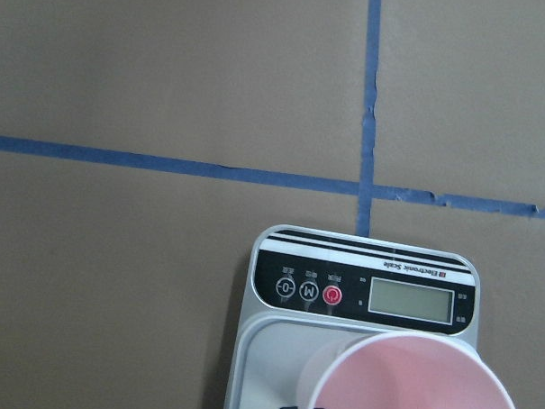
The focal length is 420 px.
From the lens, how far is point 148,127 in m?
0.29

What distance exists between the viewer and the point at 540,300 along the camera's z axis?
298 millimetres

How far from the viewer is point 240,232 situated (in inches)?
11.10

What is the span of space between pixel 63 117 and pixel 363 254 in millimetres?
219

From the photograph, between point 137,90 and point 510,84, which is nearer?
point 137,90

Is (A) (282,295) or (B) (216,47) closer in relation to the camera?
(A) (282,295)

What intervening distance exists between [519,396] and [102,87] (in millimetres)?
356

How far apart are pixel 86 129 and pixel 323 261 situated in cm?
18.1

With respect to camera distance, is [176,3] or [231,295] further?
[176,3]

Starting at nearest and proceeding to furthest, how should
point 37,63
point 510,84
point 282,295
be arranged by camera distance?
point 282,295, point 37,63, point 510,84

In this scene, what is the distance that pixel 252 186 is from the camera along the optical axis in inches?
11.36

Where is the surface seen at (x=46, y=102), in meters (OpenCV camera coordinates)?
(-0.153, -0.069, 0.283)

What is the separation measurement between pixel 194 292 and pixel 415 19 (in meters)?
0.26

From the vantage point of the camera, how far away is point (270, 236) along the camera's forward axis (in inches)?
10.38

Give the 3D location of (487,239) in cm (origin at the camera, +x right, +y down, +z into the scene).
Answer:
(15.5, 2.5, 30.1)

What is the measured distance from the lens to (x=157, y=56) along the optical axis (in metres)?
0.30

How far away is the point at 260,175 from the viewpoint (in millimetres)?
290

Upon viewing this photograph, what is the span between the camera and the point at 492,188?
30.8cm

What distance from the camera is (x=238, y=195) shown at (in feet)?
0.94

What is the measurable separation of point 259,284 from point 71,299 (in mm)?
119

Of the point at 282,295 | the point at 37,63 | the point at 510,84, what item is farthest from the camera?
the point at 510,84

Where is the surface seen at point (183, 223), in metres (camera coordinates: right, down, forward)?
(-0.059, 0.013, 0.279)

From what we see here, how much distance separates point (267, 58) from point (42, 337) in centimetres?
23.9
